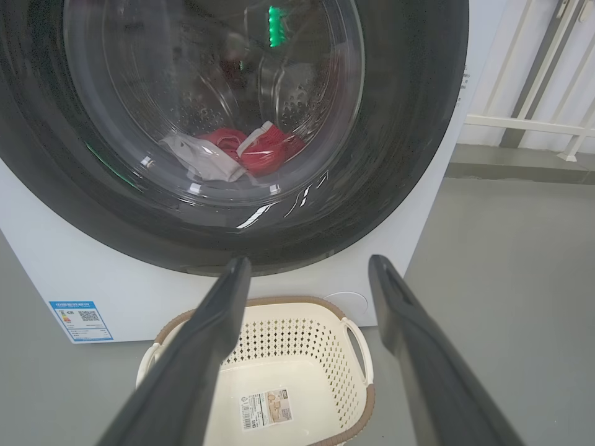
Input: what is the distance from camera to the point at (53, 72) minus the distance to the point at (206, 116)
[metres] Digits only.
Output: -0.147
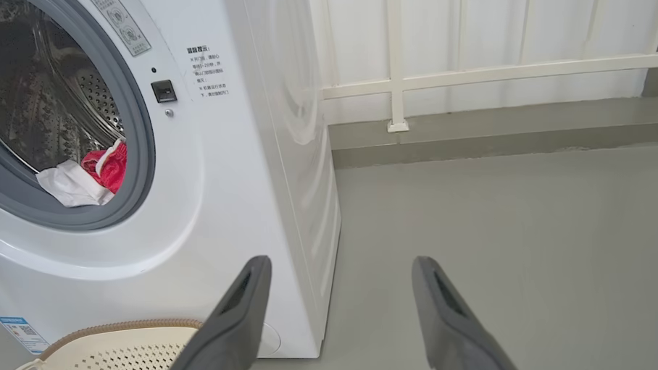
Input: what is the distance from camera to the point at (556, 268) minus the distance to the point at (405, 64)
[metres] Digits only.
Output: -0.637
